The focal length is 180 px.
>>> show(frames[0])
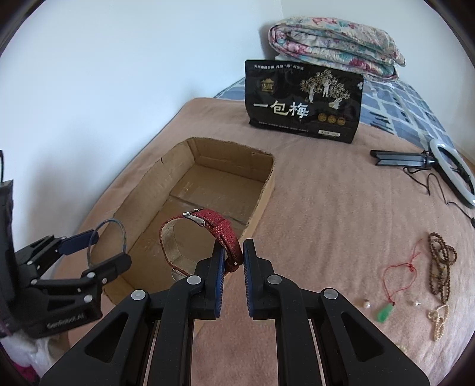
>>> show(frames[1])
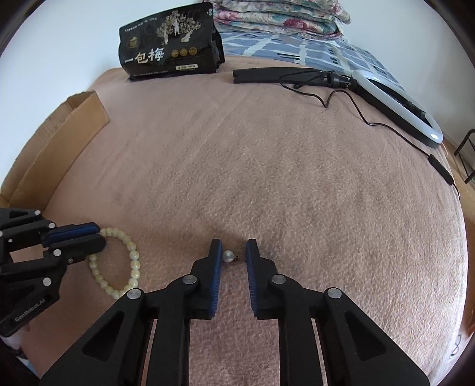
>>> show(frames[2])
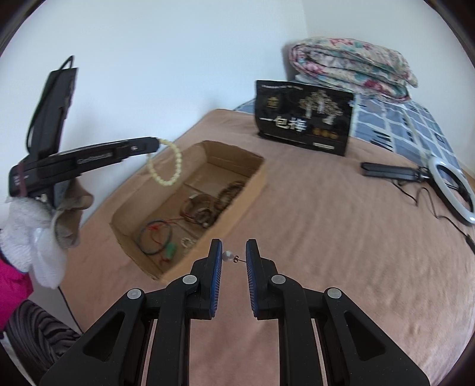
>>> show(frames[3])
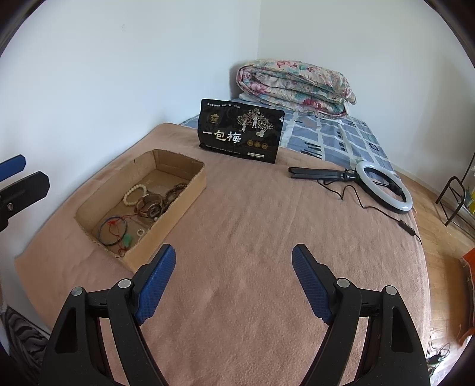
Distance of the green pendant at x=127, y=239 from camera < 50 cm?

Yes.

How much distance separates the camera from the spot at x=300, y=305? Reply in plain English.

Its depth is about 22.8 cm.

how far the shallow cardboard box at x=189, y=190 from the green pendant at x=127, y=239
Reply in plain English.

roughly 15.2 cm

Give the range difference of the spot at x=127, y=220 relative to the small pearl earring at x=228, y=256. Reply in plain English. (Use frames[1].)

The spot at x=127, y=220 sits 2.4 cm further back.

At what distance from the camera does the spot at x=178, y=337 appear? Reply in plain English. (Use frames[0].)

It's 4.3 cm away.

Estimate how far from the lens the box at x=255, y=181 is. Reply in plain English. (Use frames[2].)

Roughly 29.2 cm from the viewpoint.

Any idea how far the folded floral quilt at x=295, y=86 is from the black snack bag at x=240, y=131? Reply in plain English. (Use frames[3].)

Just about 72.4 cm.

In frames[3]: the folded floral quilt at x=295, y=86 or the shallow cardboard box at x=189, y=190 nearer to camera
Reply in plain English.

The closer one is the shallow cardboard box.

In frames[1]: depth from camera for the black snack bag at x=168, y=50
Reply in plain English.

The depth is 25.4 cm.

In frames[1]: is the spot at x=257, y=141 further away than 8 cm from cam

Yes.

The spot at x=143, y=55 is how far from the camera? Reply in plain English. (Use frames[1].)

The camera is 26.1 cm from the spot at x=143, y=55.

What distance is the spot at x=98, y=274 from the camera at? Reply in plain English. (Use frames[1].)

Close to 11.5 cm.

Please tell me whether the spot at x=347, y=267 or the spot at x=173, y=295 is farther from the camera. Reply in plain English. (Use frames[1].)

I think the spot at x=347, y=267.

